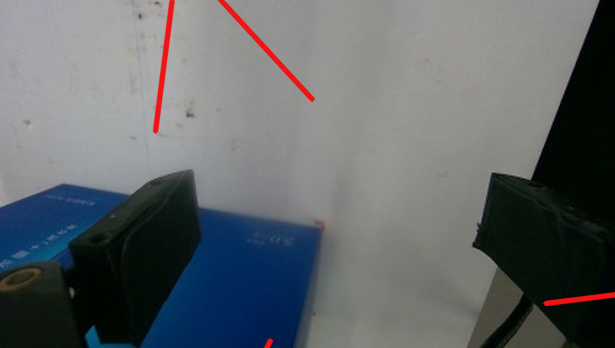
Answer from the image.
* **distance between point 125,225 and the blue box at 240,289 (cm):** 13.4
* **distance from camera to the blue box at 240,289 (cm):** 18.9
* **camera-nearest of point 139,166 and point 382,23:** point 382,23
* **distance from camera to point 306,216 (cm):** 26.1
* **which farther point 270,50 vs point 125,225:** point 270,50
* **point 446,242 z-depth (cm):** 25.1
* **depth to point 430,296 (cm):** 27.1
